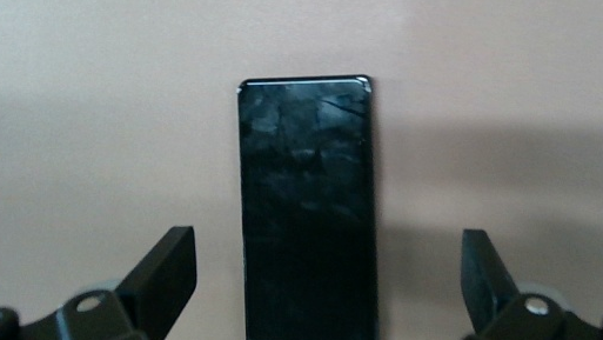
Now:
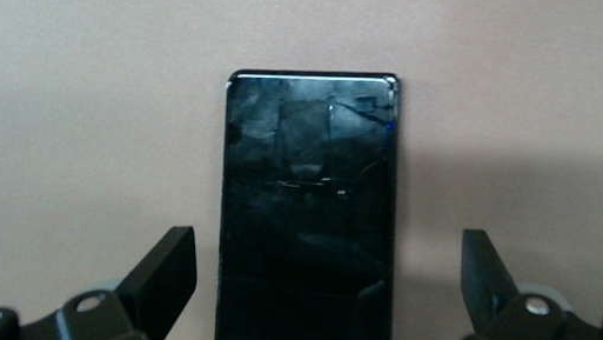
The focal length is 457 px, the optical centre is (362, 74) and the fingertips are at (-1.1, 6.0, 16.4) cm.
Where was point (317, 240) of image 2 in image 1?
[315, 206]
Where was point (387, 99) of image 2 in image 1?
[360, 95]
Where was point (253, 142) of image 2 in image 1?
[261, 135]
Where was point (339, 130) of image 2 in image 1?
[325, 121]
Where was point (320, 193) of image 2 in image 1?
[315, 171]
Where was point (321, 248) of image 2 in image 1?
[319, 212]
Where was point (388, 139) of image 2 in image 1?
[364, 126]
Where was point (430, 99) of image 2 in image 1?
[397, 92]
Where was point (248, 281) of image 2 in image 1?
[266, 240]
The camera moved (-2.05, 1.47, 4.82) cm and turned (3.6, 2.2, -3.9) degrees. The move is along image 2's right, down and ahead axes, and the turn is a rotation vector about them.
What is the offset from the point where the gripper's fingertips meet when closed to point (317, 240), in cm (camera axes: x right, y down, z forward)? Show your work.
In image 1: (315, 206)
Lens distortion: small
Without the rotation = (315, 206) rotated by (-3.6, -2.2, 3.9) degrees = (286, 234)
Disparity in x = 286 - 317 = -31 px
Pixels from centre = 286 - 362 = -76 px
Depth = (focal length * move right - pixels from centre * move ahead) / disparity = (457 * (-2.05) - (-76) * 4.82) / (-31) = (-936.85 - (-366.32)) / (-31) = -570.53 / (-31) = 18.4 cm
Right of the camera = (x - centre x) * depth / focal length = (317 - 362) * 18.4 / 457 = -1.8 cm
Down from the camera = (y - centre y) * depth / focal length = (240 - 74) * 18.4 / 457 = 6.7 cm
From the fingertips = (right, down, depth) - fingertips = (-1.8, 6.7, 18.4) - (-1.1, 6.0, 16.4) = (-0.7, 0.7, 2.0) cm
Between the fingers? no
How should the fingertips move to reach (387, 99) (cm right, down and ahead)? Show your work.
In image 1: (360, 95)
Lens distortion: small
Without the rotation = (360, 95) rotated by (-3.6, -2.2, 3.9) degrees = (340, 123)
Disparity in x = 340 - 387 = -47 px
Pixels from centre = 340 - 362 = -22 px
Depth = (focal length * move right - pixels from centre * move ahead) / disparity = (457 * (-2.05) - (-22) * 4.82) / (-47) = (-936.85 - (-106.04)) / (-47) = -830.81 / (-47) = 17.7 cm
Right of the camera = (x - centre x) * depth / focal length = (387 - 362) * 17.7 / 457 = 1.0 cm
Down from the camera = (y - centre y) * depth / focal length = (99 - 74) * 17.7 / 457 = 1.0 cm
From the fingertips = (right, down, depth) - fingertips = (1.0, 1.0, 17.7) - (-1.1, 6.0, 16.4) = (2.1, -5.0, 1.3) cm
Between the fingers? no
